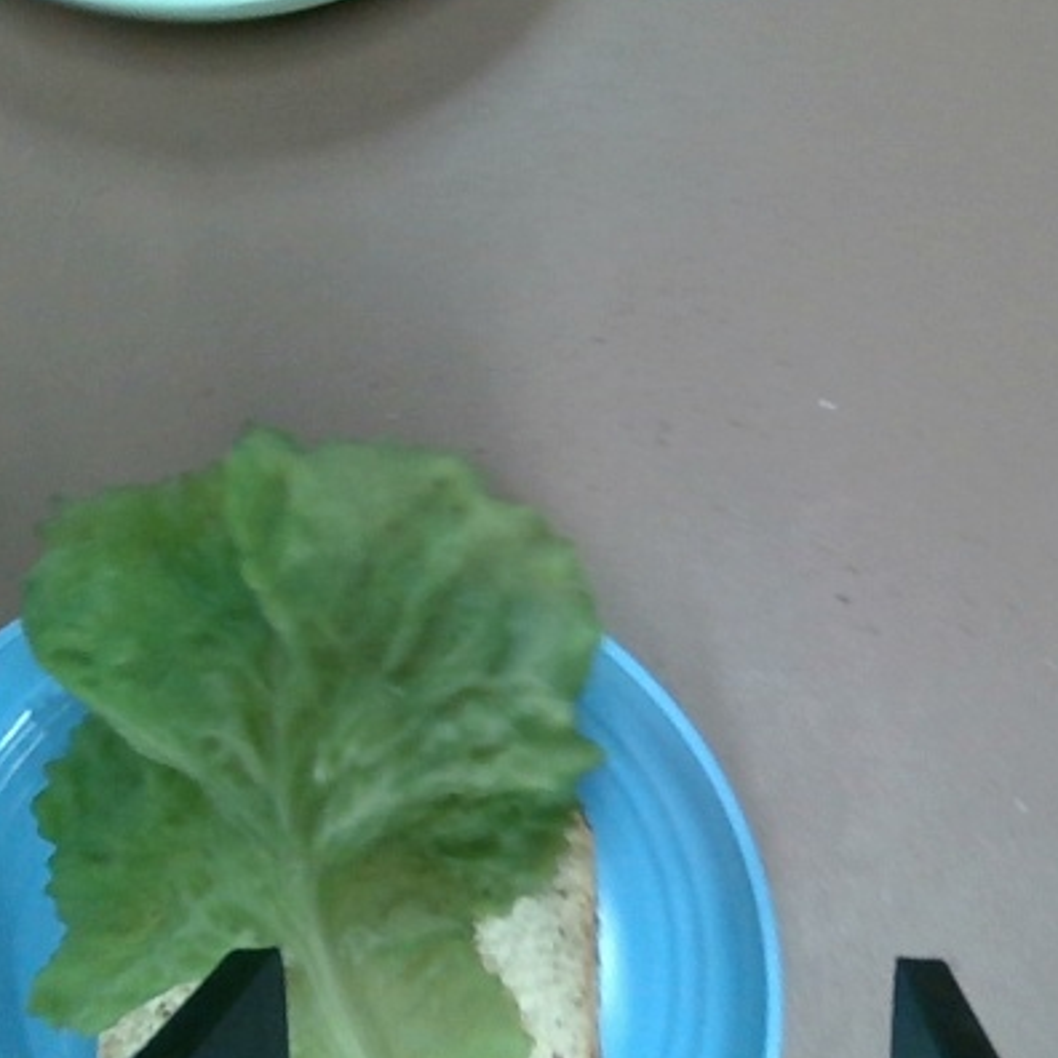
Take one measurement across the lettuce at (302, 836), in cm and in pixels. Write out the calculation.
True span ≈ 10.1 cm
Endpoints: (46, 836), (562, 836)
Apparent span = 562 − 46 = 516 px
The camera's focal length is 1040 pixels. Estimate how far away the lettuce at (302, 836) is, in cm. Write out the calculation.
Depth = focal length × true span ÷ apparent span = 1040 × 10.1 ÷ 516 = 20.4 cm
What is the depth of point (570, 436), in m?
0.248
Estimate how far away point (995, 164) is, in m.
0.262
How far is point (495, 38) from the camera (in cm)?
25.2
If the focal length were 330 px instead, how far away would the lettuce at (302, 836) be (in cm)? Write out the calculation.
Depth = focal length × true span ÷ apparent span = 330 × 10.1 ÷ 516 = 6.5 cm
